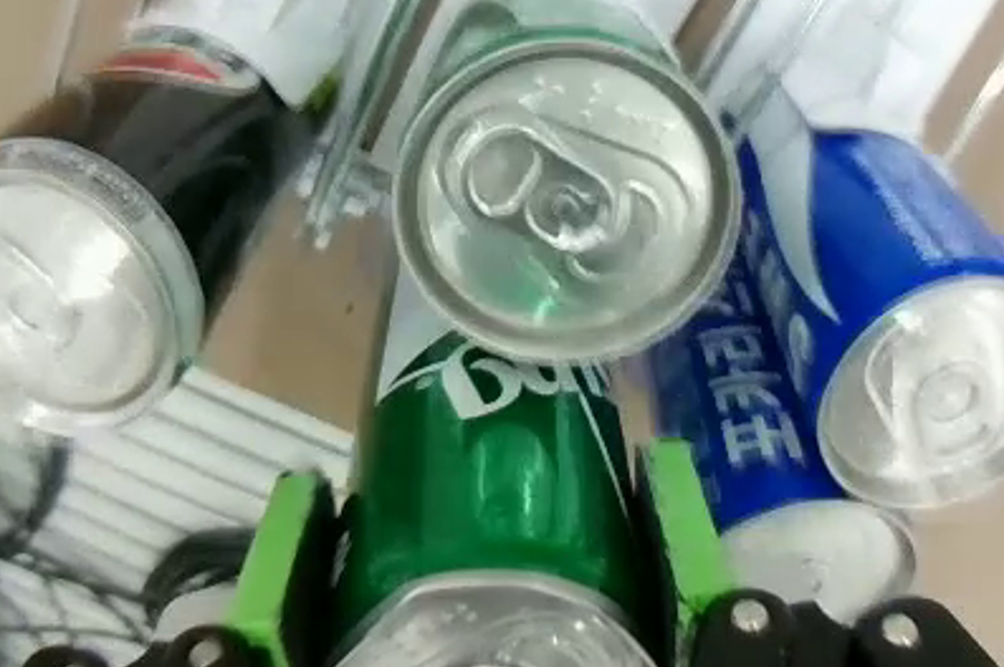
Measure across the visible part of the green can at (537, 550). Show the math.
Real size ≈ 4.3 cm
Endpoints: (347, 511), (644, 573)
Size in the image = √((644 - 347)² + (573 - 511)²) = 303 px
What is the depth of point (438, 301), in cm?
14.0
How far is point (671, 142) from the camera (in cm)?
13.2
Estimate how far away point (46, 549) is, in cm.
56.4
